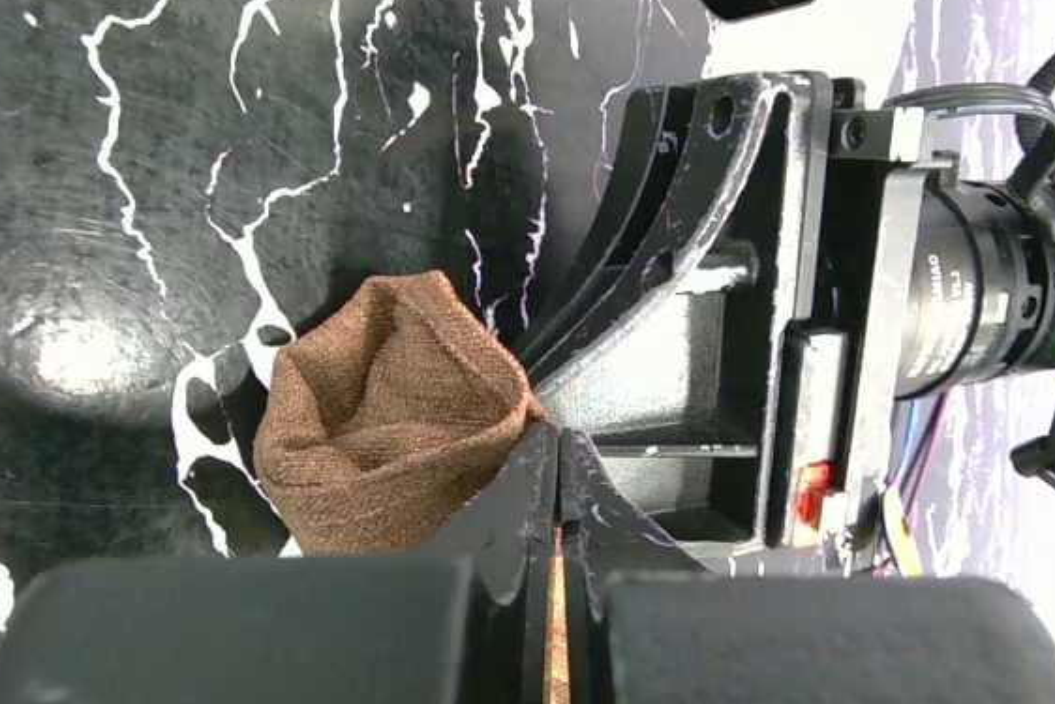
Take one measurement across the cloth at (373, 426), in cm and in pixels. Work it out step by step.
Real size ≈ 5.1 cm
Opposite edges: (278, 508), (485, 331)
Apparent size = sqrt((485 - 278)^2 + (508 - 331)^2) = 272 px
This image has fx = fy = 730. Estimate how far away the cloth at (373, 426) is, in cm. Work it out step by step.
Distance from the camera = focal length * real size / apparent size = 730 * 5.1 / 272 = 13.7 cm
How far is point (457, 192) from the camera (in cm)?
18.2
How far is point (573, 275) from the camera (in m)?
0.17
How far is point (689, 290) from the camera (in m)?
0.15
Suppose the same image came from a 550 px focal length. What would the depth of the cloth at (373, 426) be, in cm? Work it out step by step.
Distance from the camera = focal length * real size / apparent size = 550 * 5.1 / 272 = 10.3 cm
